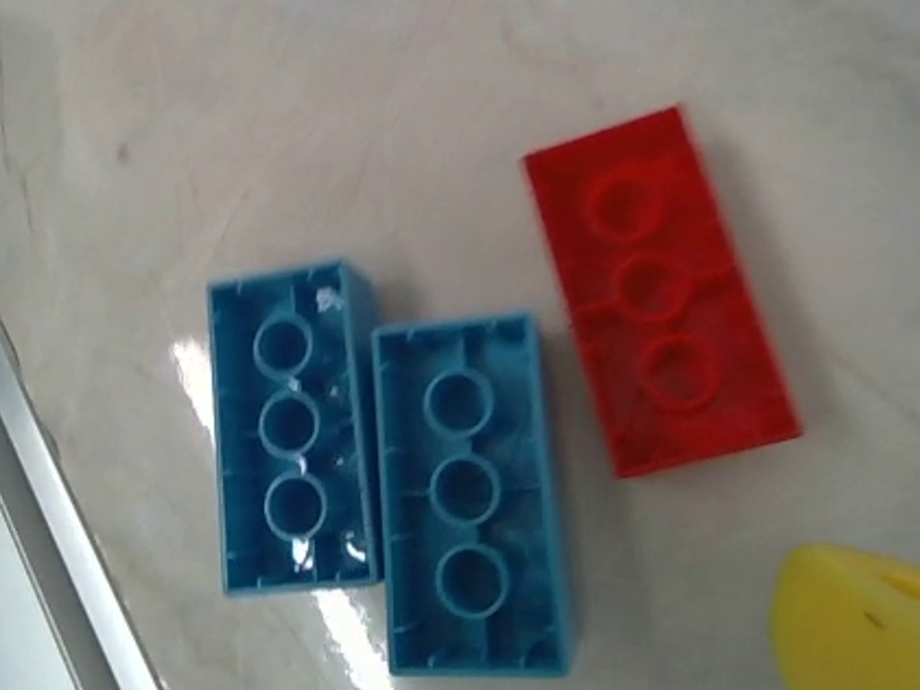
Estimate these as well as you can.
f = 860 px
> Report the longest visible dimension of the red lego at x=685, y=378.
The object referred to as the red lego at x=685, y=378 is roughly 6.3 cm long.
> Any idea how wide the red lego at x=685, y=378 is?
Measured across, the red lego at x=685, y=378 comes to 3.1 cm.
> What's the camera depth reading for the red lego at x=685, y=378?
The camera is separated from the red lego at x=685, y=378 by 15.2 cm.
